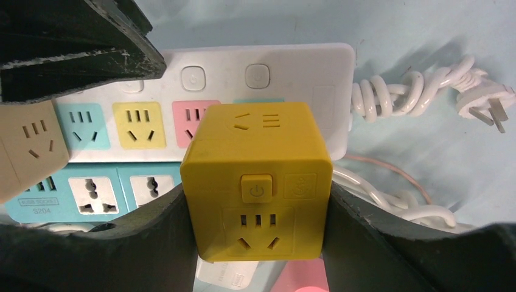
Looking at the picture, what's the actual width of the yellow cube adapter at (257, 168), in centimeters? Around 5.8 cm
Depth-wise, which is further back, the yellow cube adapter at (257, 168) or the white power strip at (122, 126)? The white power strip
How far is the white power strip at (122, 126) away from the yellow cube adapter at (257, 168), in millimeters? Around 128 mm
